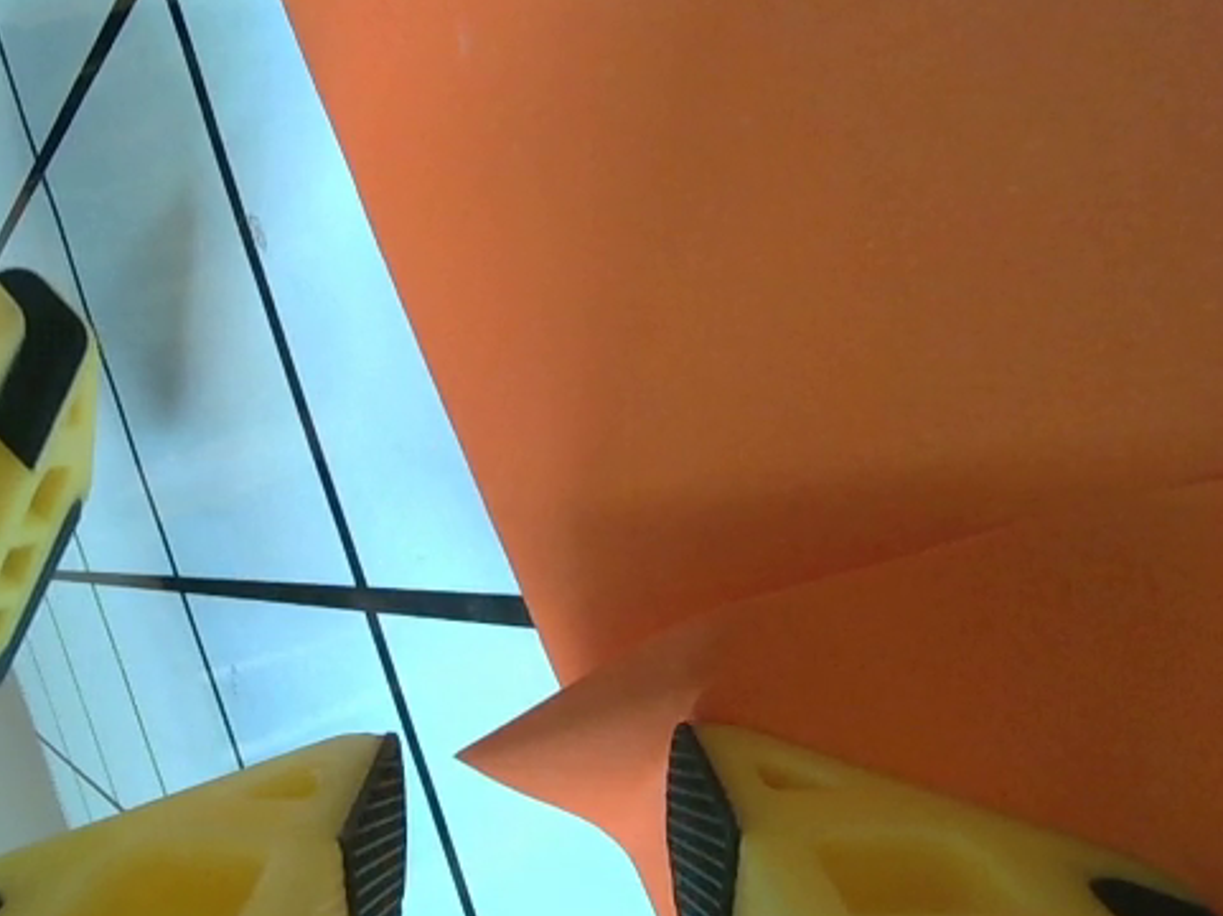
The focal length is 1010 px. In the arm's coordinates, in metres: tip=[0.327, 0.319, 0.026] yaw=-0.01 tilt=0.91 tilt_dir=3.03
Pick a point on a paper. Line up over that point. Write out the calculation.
Paper: pixel (847, 220)
Going straight down, the gripper lands at: (610, 740)
Gap right in the picture ≈ 0.016 m
Gap up in the picture ≈ 0.052 m
Picture right, in the arm's axes = (cos(yaw), sin(yaw)) = (cos(-0.01), sin(-0.01)) = (1.000, -0.010)
Picture up, in the arm's axes = (-sin(yaw), cos(yaw)) = (0.010, 1.000)
Move = gap right · picture right + gap up · picture up = 0.016 · (1.000, -0.010) + 0.052 · (0.010, 1.000) = (0.017, 0.052) m
Goal = tip + move = (0.327, 0.319) + (0.017, 0.052) = (0.344, 0.371) m
Length of the move = √(0.017² + 0.052²) = 0.055 m
Lined up already (within 0.02 m)? 0.055 ≥ 0.02, so no
